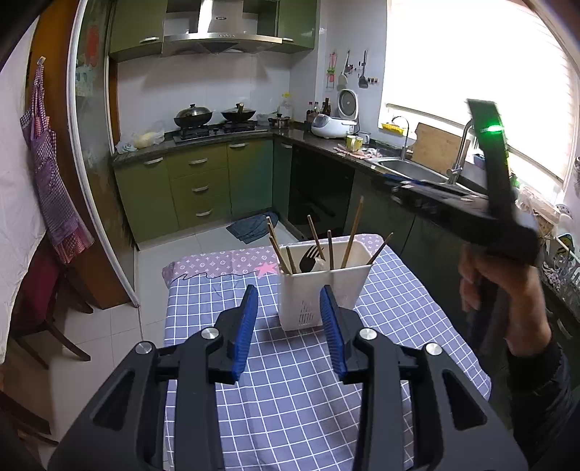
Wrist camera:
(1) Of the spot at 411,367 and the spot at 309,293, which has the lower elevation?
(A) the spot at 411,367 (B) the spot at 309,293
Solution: B
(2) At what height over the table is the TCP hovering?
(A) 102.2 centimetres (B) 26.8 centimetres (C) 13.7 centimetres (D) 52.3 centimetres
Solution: B
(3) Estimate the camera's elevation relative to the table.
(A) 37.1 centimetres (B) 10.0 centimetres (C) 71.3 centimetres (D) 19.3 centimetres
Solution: A
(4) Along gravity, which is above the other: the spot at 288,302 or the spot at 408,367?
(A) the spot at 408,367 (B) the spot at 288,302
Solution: A
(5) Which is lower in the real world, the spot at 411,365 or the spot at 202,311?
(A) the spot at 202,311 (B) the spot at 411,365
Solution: A
